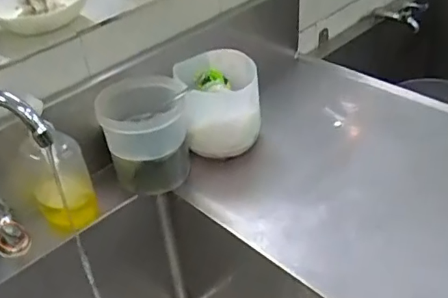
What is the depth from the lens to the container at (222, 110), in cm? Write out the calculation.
Edges: (218, 49), (217, 159)
Physical span across the line of sight ≈ 19.4 cm
Span in the image = √((218 − 217)² + (159 − 49)²) = 110 px
Focal length ≈ 530 px
Depth = focal length × physical span ÷ span in the image = 530 × 19.4 ÷ 110 = 93.5 cm
